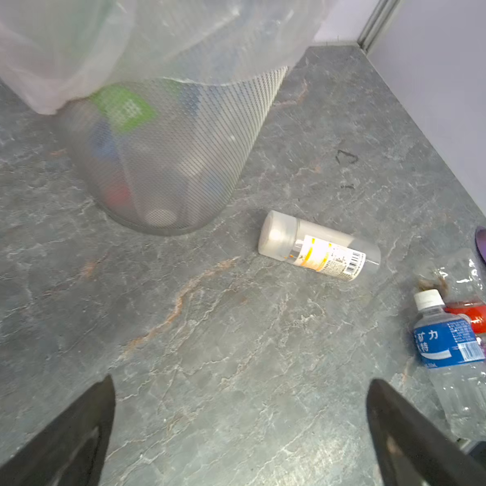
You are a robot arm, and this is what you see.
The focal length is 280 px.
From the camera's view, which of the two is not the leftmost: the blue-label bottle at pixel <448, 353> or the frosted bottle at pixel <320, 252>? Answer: the blue-label bottle
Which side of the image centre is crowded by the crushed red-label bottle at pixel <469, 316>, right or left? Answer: right
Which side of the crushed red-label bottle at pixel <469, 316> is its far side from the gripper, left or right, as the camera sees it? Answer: right
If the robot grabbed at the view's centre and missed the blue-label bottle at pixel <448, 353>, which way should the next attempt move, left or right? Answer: right
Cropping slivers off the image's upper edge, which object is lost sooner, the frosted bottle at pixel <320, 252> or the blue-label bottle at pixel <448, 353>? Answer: the frosted bottle
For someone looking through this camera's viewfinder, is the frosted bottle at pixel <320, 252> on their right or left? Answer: right
